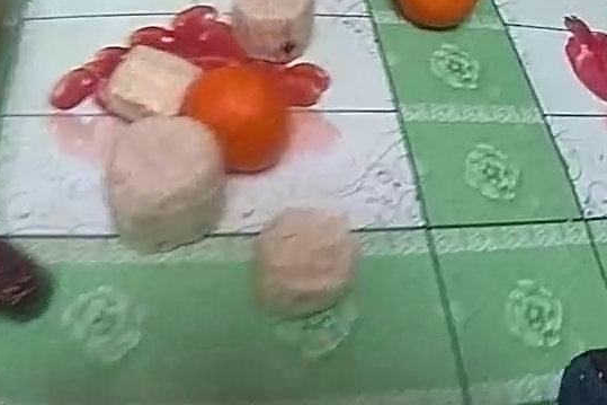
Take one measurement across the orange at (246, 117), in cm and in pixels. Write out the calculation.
True size: about 3.4 cm
Edges: (208, 70), (279, 158)
Size in pixels = sqrt((279 - 208)^2 + (158 - 70)^2) = 113 px
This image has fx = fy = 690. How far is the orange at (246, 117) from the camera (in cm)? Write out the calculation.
Distance from the camera = focal length * true size / size in pixels = 690 * 3.4 / 113 = 20.8 cm
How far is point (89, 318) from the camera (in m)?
0.179
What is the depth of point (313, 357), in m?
0.179
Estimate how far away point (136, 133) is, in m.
0.184
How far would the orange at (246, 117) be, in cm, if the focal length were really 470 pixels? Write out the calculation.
Distance from the camera = focal length * true size / size in pixels = 470 * 3.4 / 113 = 14.1 cm
